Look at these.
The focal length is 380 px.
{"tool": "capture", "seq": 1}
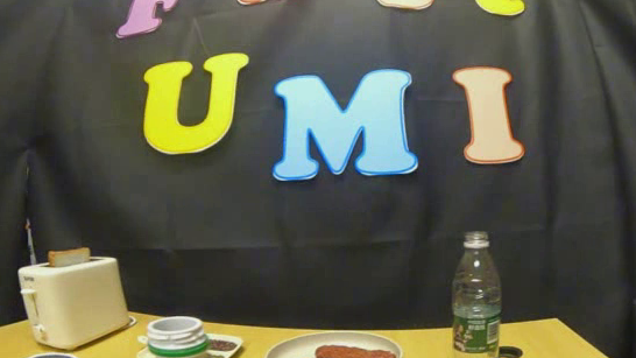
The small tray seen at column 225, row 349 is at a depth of 528 millimetres.
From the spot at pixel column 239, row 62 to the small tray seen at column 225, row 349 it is 765 millimetres.
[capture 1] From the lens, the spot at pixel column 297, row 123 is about 888 millimetres away.
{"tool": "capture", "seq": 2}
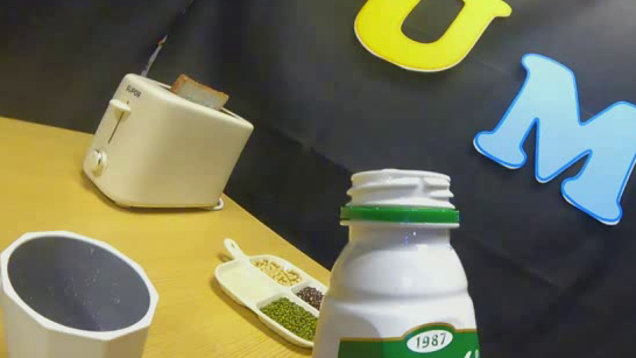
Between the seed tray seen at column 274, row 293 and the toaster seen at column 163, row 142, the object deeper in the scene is the toaster.
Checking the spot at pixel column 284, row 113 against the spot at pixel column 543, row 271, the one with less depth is the spot at pixel column 543, row 271.
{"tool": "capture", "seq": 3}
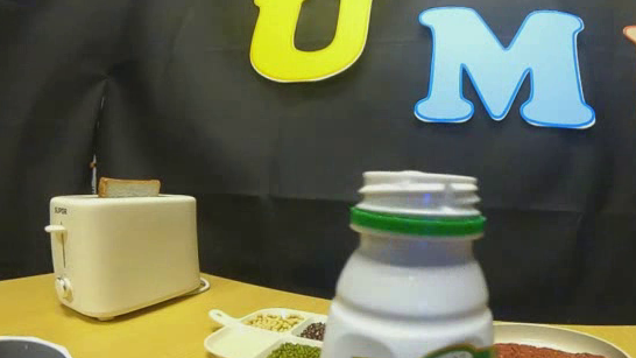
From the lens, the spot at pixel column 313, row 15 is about 753 millimetres away.
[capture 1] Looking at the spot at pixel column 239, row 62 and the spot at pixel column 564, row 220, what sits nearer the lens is the spot at pixel column 564, row 220.
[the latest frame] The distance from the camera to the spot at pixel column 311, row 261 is 687 millimetres.
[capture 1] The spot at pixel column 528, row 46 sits 836 millimetres from the camera.
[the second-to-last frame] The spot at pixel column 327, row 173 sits 739 millimetres from the camera.
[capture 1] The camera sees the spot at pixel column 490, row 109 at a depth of 827 millimetres.
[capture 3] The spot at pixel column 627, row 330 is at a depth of 346 millimetres.
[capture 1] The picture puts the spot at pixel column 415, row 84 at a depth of 865 millimetres.
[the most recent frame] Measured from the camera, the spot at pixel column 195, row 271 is 524 millimetres away.
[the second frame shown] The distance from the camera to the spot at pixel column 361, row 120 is 732 millimetres.
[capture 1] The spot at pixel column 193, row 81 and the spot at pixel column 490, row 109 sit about 757 millimetres from each other.
